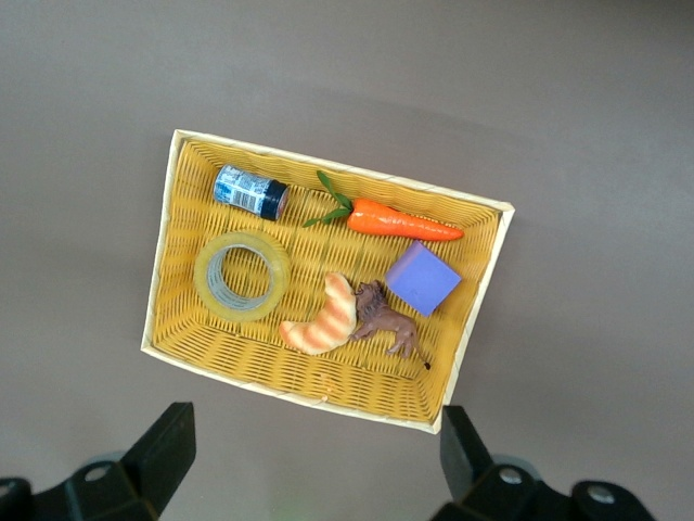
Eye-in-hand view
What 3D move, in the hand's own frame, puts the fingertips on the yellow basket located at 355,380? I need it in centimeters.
right 2.1 cm, down 13.8 cm, forward 37.1 cm

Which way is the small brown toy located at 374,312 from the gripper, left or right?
right

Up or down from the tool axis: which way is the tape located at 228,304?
down

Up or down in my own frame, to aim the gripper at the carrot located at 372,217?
up

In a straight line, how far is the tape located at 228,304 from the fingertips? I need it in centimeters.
38.0 cm

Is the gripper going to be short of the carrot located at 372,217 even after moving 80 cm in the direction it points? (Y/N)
N

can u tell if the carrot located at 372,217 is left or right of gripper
right

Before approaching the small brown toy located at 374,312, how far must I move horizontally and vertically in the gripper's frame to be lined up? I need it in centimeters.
right 4.5 cm, down 4.4 cm

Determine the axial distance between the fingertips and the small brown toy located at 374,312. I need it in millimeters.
356 mm

